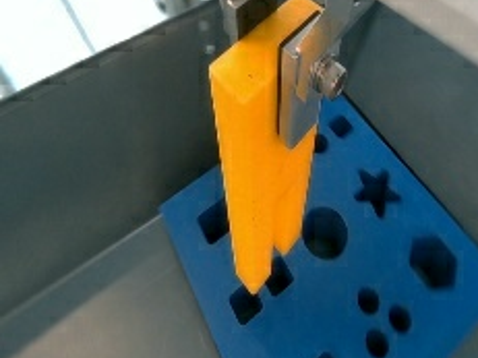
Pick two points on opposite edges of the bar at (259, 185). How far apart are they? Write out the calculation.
Actual span ≈ 16.2 cm
Edges: (256, 292), (265, 19)
Span in pixels = √((265 - 256)² + (292 - 19)²) = 273 px
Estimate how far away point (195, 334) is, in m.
0.313
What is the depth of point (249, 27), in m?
0.137
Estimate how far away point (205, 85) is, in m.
0.350
